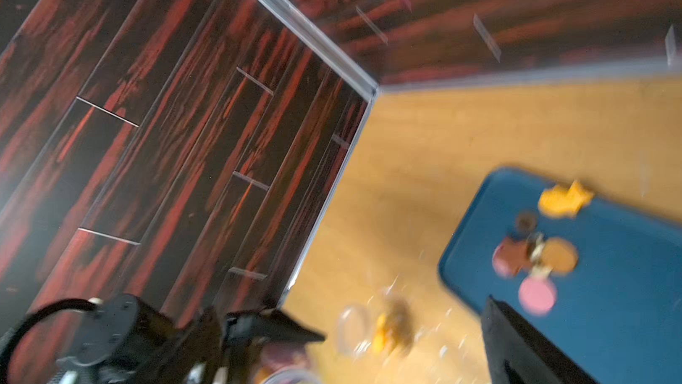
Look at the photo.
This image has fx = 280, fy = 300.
Question: How much approach distance remains between the fingertips and the blue tray at (x=647, y=317)? Roughly is fine.
Answer: 6 in.

Question: In which lateral direction, left or right, does the blue tray at (x=647, y=317) sit relative to the gripper?
Answer: Right.

